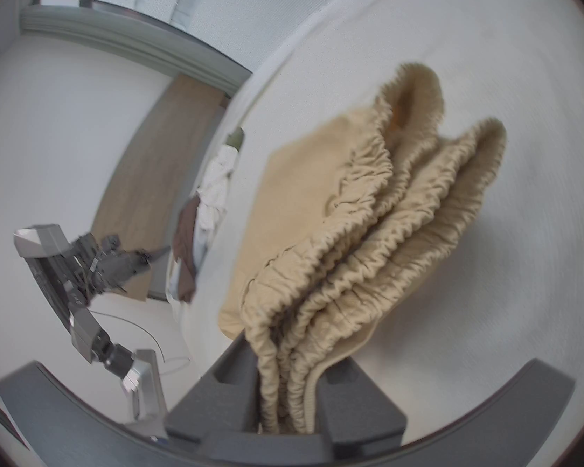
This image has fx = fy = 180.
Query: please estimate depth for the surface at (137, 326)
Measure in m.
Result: 0.74
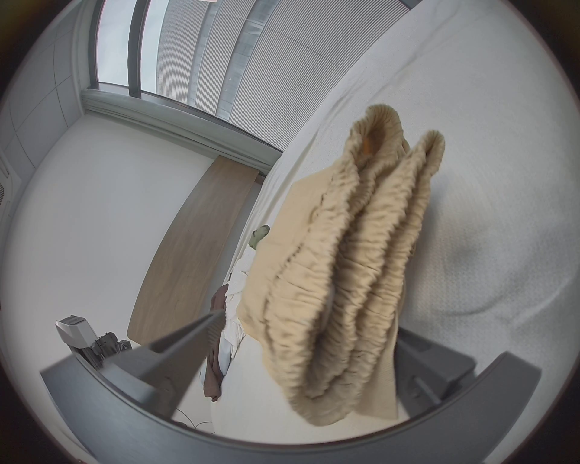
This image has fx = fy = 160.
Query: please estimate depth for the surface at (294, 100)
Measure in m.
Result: 0.83
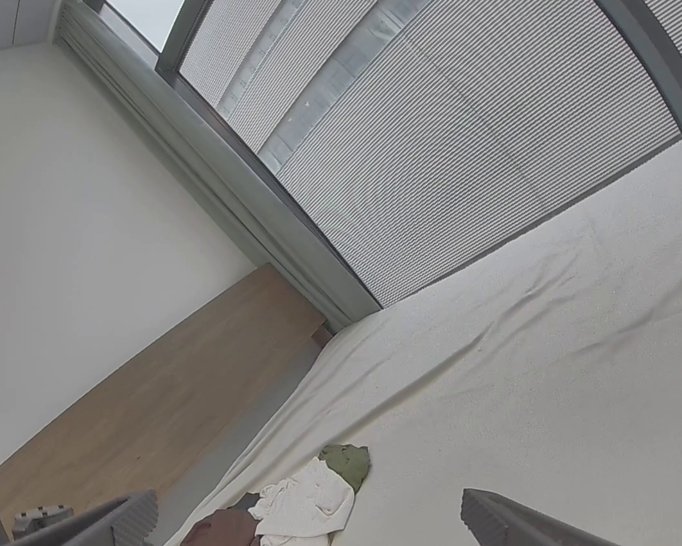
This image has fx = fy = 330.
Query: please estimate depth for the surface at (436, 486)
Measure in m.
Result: 0.38
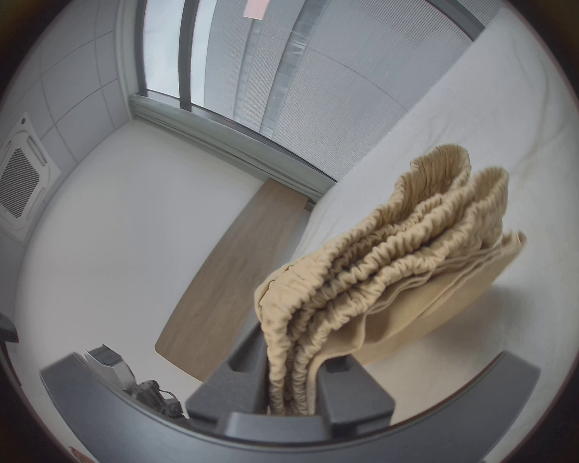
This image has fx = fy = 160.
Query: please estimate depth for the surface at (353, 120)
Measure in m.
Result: 0.77
